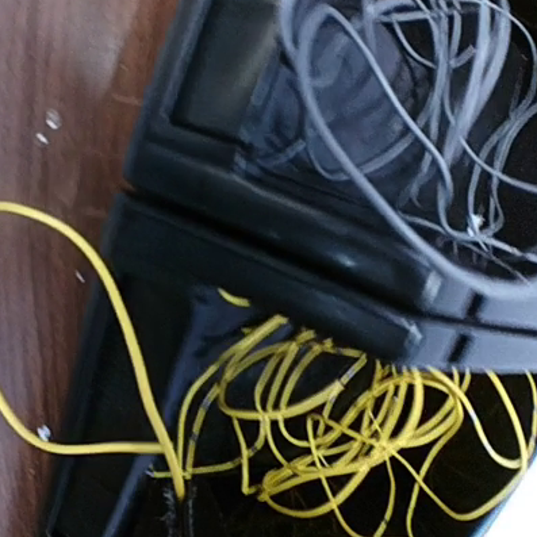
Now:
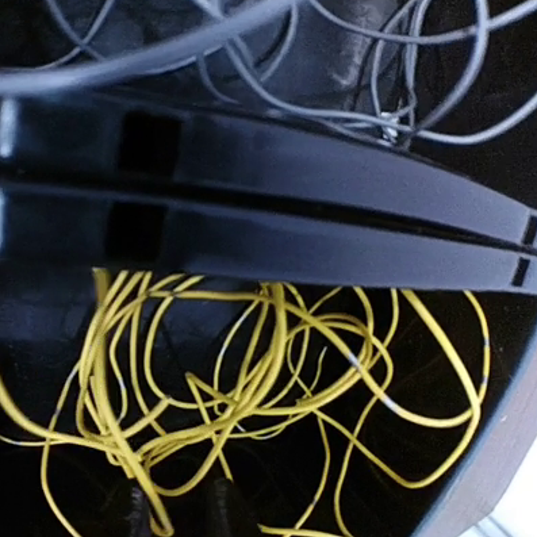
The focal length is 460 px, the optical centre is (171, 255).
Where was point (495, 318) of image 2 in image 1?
out of view
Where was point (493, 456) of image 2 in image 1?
hidden
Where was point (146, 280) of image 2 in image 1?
[298, 343]
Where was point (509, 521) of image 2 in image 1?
out of view
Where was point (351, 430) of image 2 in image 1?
[413, 466]
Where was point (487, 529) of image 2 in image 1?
out of view
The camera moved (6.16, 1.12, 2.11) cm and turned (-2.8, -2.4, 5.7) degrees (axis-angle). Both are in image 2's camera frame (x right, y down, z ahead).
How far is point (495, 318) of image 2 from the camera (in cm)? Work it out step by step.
Match in image 1: out of view, so can't triangulate
Estimated depth ≈ 10.8 cm
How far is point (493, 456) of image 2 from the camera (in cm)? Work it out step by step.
Match in image 1: hidden, so can't triangulate
Estimated depth ≈ 32.7 cm
